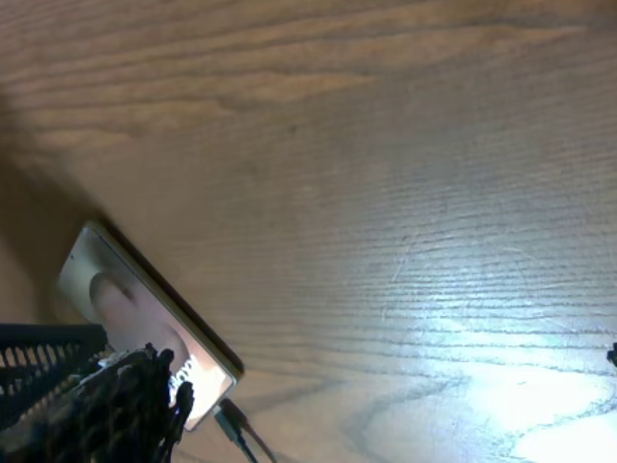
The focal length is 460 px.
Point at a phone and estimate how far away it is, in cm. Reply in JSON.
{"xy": [112, 287], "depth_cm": 33.3}
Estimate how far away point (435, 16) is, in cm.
23.0
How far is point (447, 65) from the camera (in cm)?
23.3
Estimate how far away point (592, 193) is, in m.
0.222
